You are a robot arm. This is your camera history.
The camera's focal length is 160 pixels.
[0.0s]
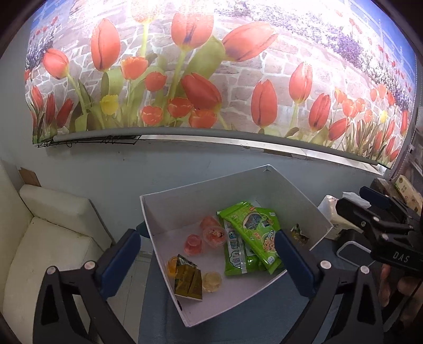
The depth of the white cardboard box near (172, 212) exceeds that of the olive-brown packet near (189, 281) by six centimetres.
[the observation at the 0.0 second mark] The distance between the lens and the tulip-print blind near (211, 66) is twenty-five centimetres.
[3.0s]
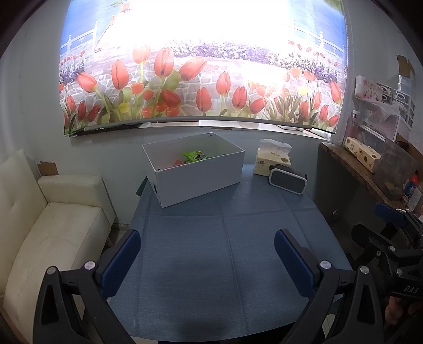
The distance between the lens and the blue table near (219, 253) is thirty-four centimetres.
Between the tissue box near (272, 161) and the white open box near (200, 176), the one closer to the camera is the white open box.
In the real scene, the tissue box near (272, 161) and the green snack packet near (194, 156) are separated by twenty-eight centimetres, point to point.
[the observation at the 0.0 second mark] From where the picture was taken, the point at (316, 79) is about twenty-four centimetres away.
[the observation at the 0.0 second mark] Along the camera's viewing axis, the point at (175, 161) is forty-three centimetres out.
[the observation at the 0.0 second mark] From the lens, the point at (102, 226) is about sixty-four centimetres away.
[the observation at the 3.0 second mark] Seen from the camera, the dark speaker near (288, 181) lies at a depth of fifty-two centimetres.
